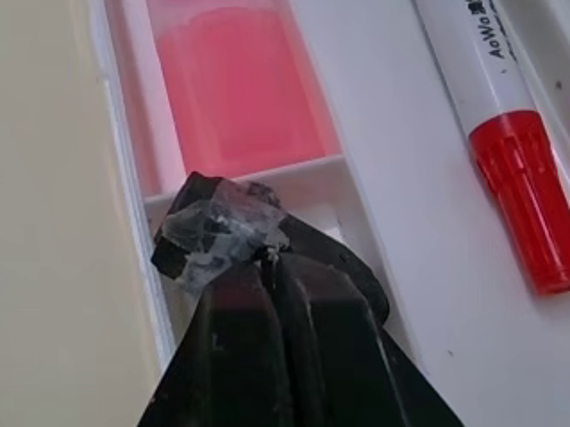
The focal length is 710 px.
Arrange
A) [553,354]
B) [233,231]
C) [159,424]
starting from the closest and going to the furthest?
[159,424] → [233,231] → [553,354]

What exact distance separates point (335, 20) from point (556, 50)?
4.4 cm

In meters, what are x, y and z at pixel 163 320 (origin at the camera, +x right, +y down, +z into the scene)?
(-0.021, 0.019, 0.121)

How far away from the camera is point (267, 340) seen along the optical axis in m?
0.073

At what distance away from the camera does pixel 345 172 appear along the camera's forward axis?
0.127 meters

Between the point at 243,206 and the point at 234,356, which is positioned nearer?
the point at 234,356

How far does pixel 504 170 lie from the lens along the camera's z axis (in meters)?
0.132

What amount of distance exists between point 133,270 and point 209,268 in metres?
0.033

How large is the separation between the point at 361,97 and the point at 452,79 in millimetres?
18

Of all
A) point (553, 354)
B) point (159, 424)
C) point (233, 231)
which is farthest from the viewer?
point (553, 354)

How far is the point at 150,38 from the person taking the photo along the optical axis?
0.459 ft

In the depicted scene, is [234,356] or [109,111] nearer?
[234,356]

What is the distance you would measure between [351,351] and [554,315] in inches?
2.78

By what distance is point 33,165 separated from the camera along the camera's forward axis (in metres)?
0.138

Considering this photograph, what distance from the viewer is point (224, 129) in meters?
0.126

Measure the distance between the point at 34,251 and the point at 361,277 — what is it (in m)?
0.062

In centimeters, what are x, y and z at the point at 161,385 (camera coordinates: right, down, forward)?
(-1.3, 1.7, 7.0)

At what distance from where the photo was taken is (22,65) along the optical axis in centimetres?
14.7

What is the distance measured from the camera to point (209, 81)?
0.427 feet

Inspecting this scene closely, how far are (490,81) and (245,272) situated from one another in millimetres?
69

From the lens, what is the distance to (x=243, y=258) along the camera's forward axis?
0.331 ft

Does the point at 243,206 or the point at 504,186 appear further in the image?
the point at 504,186

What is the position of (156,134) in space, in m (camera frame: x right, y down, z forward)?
(-0.025, -0.015, 0.133)
